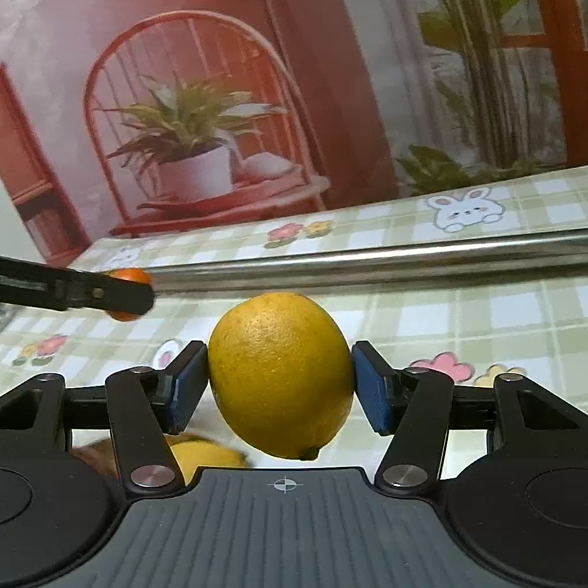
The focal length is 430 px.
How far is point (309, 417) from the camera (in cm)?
12.0
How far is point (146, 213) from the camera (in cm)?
82.0
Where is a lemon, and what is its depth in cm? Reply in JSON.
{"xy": [282, 374], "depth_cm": 12.1}
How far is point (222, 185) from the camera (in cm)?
74.7
